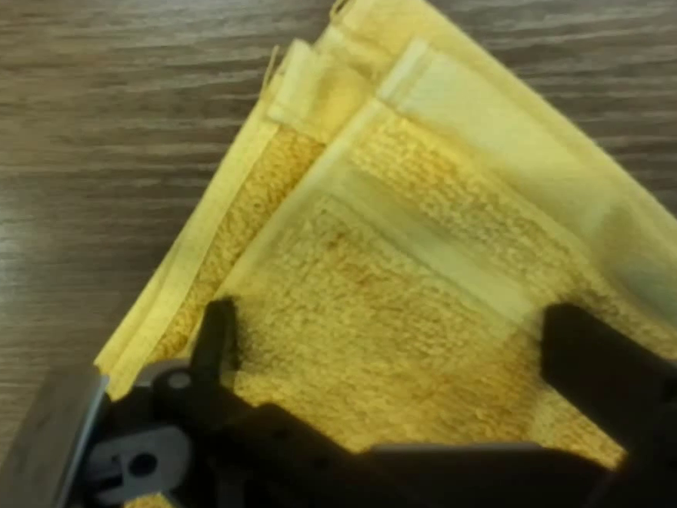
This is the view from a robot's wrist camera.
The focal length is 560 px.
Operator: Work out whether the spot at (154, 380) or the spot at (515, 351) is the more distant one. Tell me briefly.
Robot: The spot at (515, 351).
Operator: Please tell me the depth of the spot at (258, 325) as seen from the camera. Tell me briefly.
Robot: It's roughly 15.6 cm from the lens.
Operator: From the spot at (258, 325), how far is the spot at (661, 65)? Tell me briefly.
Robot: Roughly 12.3 cm.
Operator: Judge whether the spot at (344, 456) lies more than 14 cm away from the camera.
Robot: No.
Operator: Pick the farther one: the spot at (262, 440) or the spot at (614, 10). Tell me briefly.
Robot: That's the spot at (614, 10).
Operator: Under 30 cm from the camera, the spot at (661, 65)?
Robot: Yes.
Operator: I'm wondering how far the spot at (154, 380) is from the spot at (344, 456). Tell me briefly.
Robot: It's about 4.7 cm.
